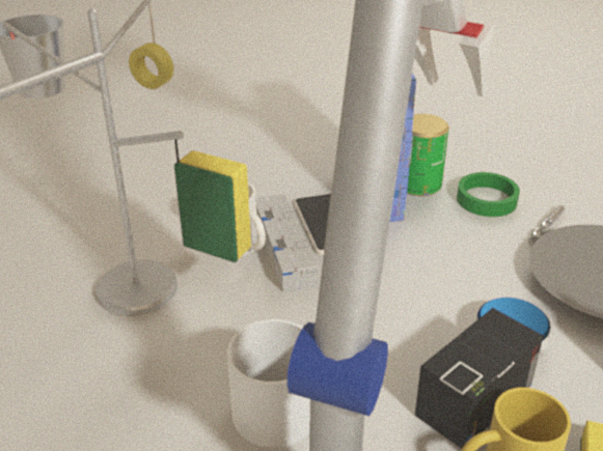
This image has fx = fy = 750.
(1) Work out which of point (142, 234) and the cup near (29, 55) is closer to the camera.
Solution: The cup near (29, 55).
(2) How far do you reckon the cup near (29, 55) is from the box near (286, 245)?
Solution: 39.4 cm.
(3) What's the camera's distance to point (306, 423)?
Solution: 77.3 cm.
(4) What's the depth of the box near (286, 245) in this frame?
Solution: 100.2 cm.
